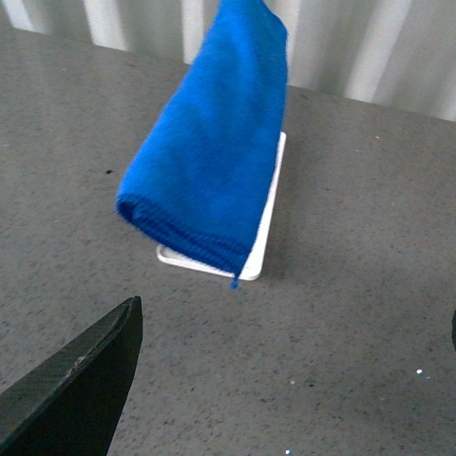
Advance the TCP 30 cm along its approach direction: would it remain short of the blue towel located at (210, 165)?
No
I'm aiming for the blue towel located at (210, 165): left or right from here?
left
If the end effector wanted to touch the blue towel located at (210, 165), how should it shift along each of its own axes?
4.5 cm left; 2.7 cm down; 18.8 cm forward
